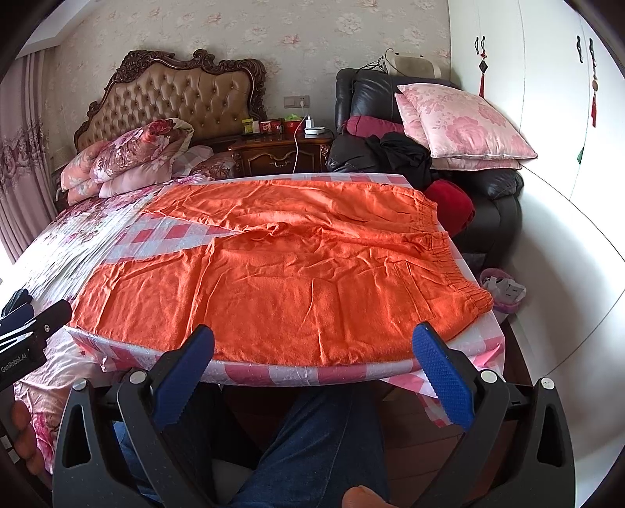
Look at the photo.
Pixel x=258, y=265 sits 391 millimetres from the camera.
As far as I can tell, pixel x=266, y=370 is 262 millimetres from the camera.
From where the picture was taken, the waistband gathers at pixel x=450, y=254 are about 380 millimetres away.
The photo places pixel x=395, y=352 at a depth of 259 millimetres.
